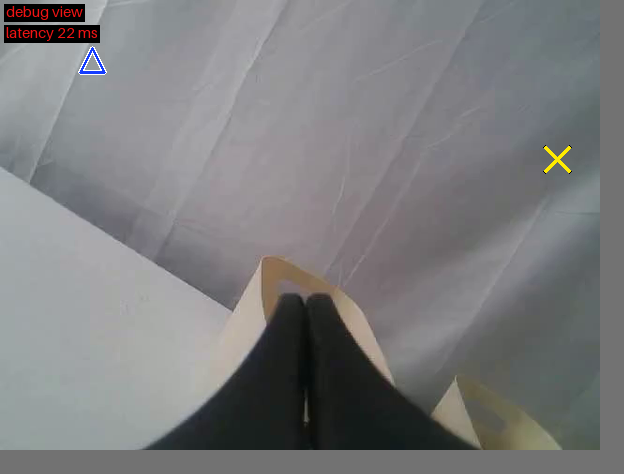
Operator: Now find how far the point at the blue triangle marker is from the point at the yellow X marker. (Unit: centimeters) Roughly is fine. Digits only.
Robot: 77
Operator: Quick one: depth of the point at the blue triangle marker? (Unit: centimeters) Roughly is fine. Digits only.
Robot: 77
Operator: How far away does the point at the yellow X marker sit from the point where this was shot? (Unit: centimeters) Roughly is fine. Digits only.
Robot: 73
